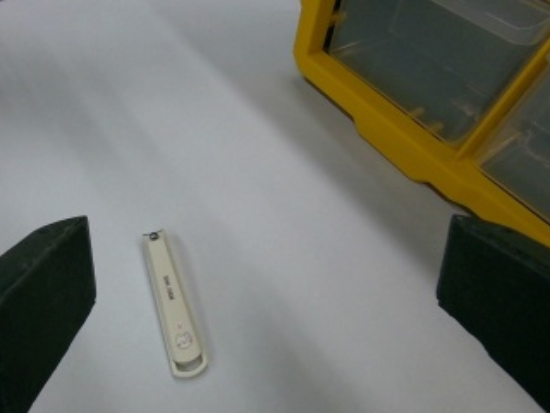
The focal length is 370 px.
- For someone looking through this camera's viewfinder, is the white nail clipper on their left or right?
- left
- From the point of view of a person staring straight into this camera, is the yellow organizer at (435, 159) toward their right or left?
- left
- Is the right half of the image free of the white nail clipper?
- yes
